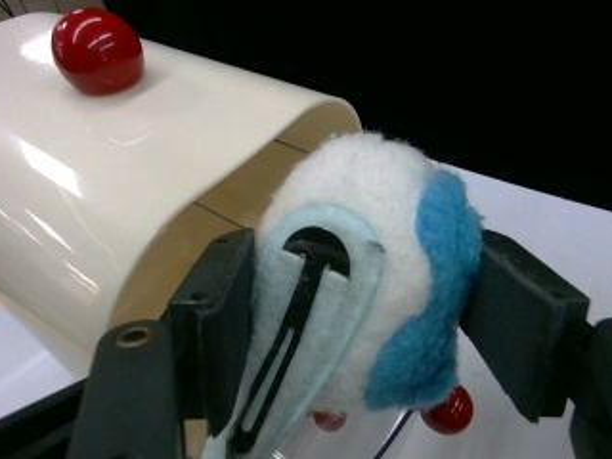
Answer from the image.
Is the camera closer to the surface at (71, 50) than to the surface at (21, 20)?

Yes

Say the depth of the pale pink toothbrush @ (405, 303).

I don't see a pale pink toothbrush.

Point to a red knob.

(96, 50)

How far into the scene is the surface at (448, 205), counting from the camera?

Approximately 0.078 m

